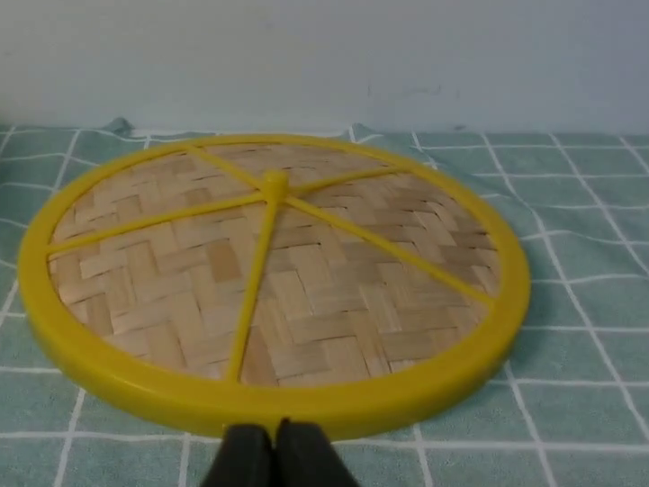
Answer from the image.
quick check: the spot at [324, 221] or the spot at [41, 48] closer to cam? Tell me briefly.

The spot at [324, 221], it seems.

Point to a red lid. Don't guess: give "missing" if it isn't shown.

missing

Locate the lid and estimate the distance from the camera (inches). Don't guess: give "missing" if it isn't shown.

[274, 295], 14.3 inches

